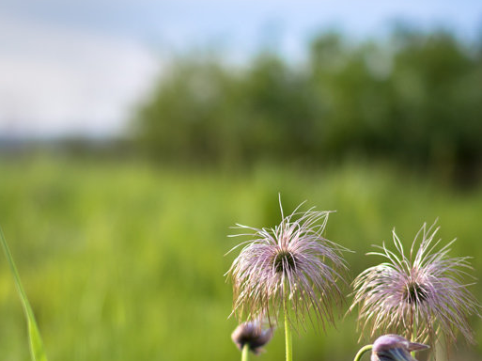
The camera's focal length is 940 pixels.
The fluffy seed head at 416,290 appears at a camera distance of 15 inches.
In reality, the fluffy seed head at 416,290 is 2 inches wide.
